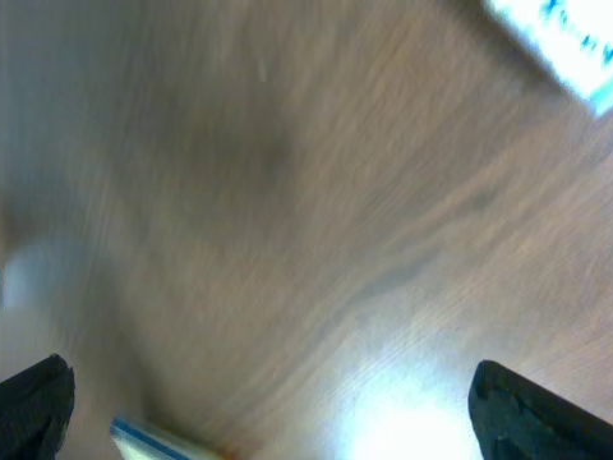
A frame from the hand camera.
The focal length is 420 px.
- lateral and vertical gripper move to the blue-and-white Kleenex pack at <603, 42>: 0.09 meters right; 0.07 meters up
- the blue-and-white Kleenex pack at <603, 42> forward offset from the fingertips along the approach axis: 0.06 meters
